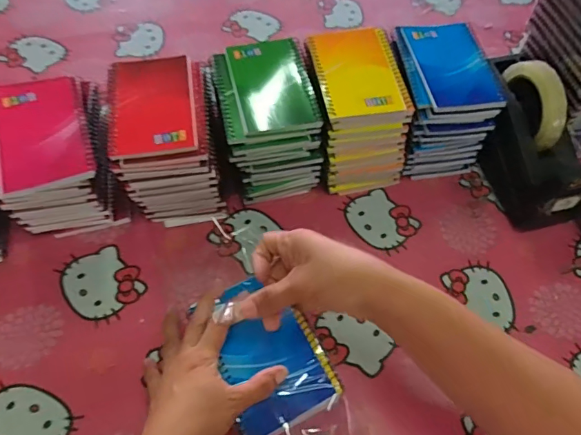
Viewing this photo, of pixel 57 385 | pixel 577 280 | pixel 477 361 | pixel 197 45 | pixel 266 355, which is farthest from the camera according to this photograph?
pixel 197 45

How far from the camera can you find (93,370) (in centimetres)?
44.0

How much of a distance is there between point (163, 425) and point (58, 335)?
0.201 meters

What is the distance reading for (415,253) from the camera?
19.68 inches

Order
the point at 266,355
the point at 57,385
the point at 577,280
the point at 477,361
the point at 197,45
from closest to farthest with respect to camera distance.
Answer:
the point at 477,361 → the point at 266,355 → the point at 57,385 → the point at 577,280 → the point at 197,45

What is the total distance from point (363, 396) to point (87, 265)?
0.324 m

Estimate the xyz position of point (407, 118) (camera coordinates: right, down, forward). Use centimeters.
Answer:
(12.6, -10.7, 47.0)

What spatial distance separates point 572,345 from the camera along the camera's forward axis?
443 millimetres

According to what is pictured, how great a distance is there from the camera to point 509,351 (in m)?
0.276

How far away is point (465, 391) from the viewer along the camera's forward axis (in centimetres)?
28.8

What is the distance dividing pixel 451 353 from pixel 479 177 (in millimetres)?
332

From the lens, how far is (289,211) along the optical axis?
1.733 feet

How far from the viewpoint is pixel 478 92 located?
46.9cm

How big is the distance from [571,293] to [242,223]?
0.383 m

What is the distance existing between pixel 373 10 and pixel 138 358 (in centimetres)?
63.4

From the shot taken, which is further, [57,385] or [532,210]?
[532,210]

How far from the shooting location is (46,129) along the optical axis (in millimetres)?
454

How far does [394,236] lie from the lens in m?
0.512

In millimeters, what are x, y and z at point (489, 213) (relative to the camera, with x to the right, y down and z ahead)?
(246, -5, 529)

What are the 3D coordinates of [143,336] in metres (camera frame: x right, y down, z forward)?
(-0.148, 0.121, 0.457)

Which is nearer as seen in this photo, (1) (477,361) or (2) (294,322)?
(1) (477,361)

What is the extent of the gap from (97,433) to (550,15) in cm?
63.7
